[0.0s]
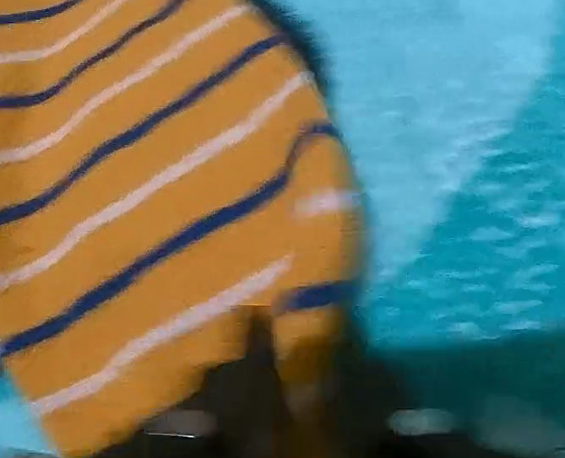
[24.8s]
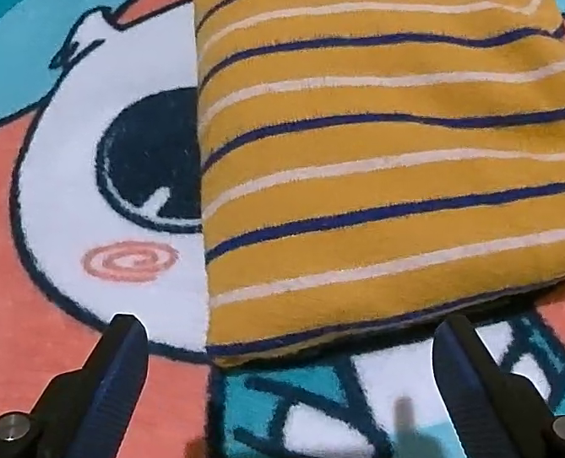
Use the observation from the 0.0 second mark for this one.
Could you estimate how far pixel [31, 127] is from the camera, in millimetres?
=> 163 mm
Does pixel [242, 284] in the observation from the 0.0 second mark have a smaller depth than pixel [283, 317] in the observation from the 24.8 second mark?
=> yes
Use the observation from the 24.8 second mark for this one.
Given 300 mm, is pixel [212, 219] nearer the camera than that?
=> yes
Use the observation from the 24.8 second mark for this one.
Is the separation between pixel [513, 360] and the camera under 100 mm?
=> no
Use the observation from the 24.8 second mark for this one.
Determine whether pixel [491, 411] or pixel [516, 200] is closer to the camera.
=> pixel [491, 411]
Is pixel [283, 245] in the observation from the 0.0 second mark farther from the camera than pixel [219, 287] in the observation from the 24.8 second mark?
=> no
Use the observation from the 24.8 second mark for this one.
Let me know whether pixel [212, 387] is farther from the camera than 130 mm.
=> yes
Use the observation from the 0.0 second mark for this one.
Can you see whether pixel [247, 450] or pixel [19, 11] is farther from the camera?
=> pixel [19, 11]
